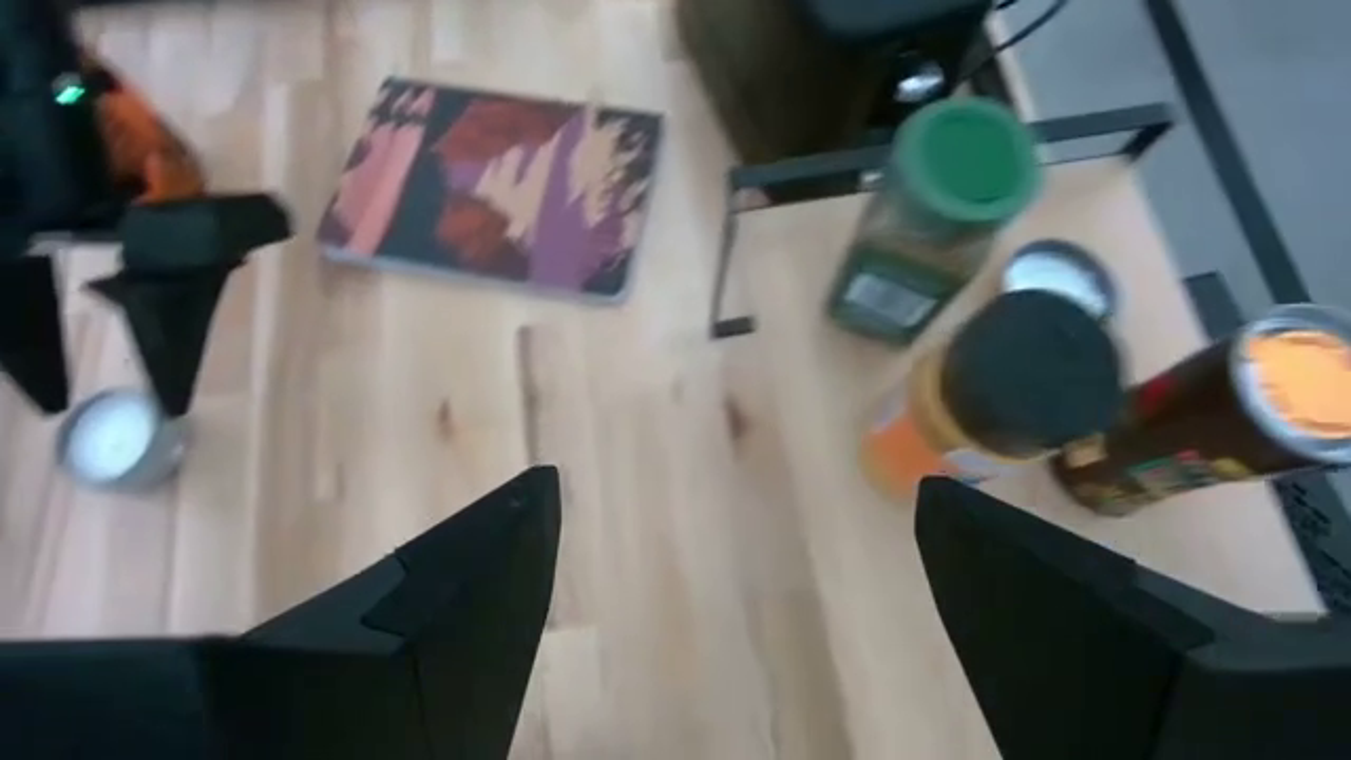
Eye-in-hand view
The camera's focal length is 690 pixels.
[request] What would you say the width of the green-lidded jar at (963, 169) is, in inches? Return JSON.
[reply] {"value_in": 1.5}
